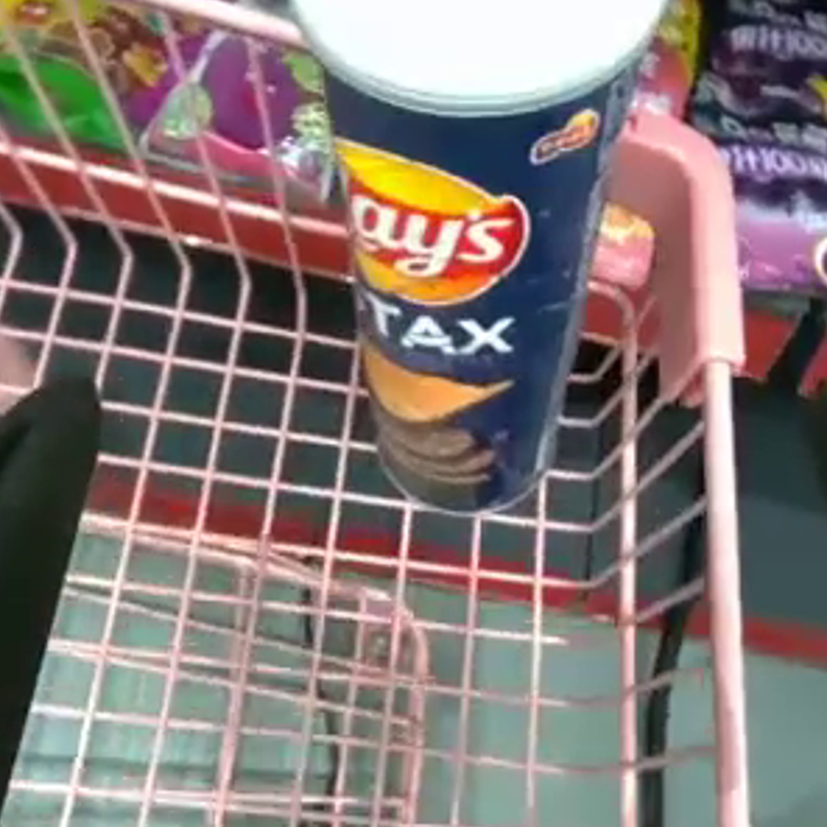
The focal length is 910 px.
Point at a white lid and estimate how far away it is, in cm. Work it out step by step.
Position in the image: (462, 18)
Edge pixels: (300, 20), (655, 20)
Span in pixels = 655 - 300 = 355 px
Physical span ~ 6.1 cm
Distance from the camera = focal length * physical span / span in pixels = 910 * 6.1 / 355 = 15.6 cm
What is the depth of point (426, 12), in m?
0.158
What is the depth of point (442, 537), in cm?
88.4
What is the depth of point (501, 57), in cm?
15.6
